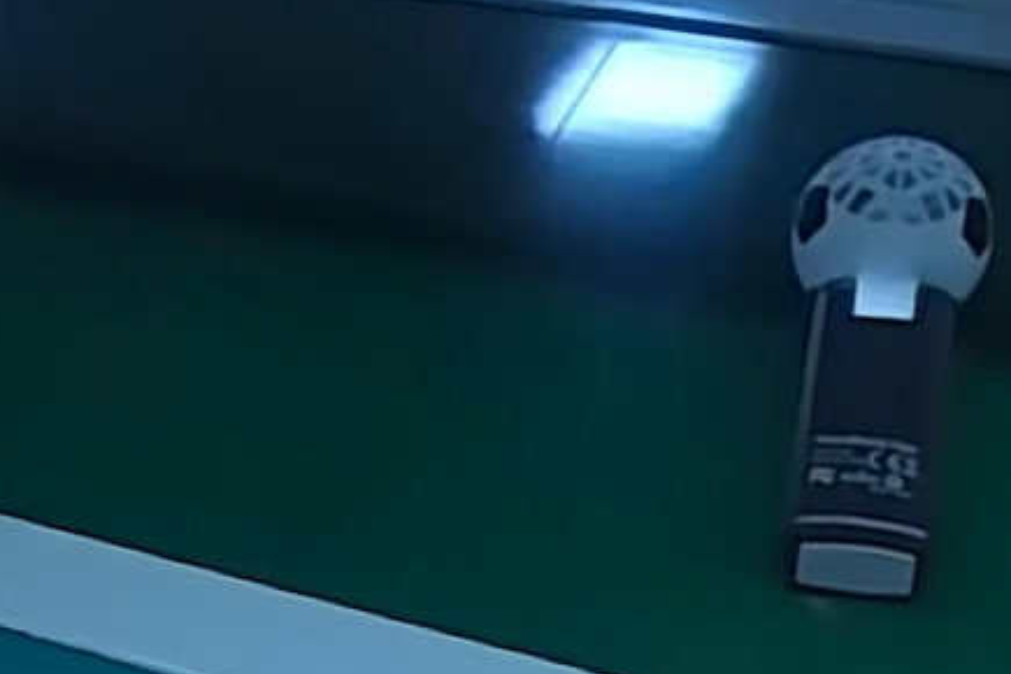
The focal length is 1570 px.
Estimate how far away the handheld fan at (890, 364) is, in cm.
48.3
